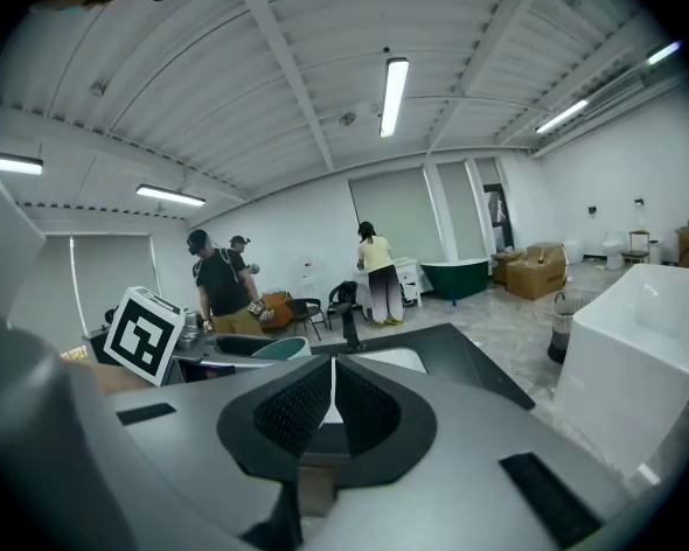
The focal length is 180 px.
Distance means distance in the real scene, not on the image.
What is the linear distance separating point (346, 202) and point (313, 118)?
1682 millimetres

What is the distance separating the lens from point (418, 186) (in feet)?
10.11

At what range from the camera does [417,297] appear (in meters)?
2.78

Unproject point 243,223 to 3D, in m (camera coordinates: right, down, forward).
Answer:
(-2.105, -1.073, 3.273)

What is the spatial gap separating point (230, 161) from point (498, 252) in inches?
208.74

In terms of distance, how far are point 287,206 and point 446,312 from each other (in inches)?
129.34

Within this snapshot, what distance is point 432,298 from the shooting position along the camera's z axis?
298.1cm

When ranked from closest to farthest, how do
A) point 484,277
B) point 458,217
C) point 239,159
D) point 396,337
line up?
point 396,337 < point 239,159 < point 484,277 < point 458,217

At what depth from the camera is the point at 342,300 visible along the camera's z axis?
2.73 m

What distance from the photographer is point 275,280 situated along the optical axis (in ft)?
11.05

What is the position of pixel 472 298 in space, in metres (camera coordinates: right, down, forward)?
(2.039, 0.380, 2.483)

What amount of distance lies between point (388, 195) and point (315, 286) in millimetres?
2189

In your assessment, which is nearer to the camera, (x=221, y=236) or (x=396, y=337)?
(x=396, y=337)

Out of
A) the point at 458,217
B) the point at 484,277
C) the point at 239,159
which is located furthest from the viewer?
the point at 458,217

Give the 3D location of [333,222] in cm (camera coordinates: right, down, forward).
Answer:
(-20.4, -98.6, 317.8)

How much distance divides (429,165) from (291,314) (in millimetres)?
3905

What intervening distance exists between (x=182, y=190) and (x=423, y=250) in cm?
440.8

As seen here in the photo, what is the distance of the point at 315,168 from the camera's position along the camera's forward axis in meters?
2.89

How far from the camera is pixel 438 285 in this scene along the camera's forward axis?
107.68 inches

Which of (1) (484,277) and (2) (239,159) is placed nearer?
(2) (239,159)

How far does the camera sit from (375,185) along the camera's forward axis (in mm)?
3128

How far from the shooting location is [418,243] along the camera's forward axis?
10.579ft

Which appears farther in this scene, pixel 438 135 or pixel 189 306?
pixel 189 306
